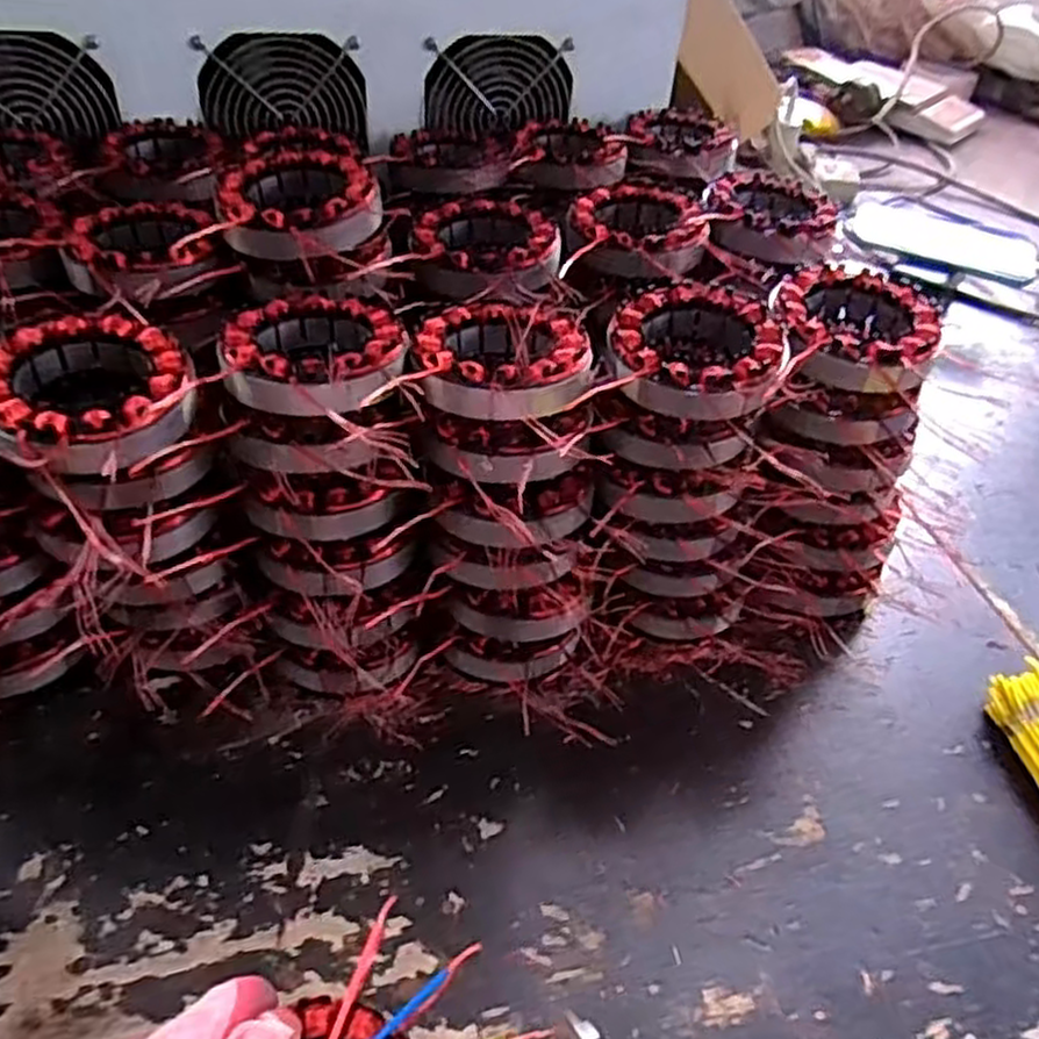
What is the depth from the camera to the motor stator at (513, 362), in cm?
42.5
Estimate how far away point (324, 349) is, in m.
0.40
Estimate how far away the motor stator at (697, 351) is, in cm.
44.3
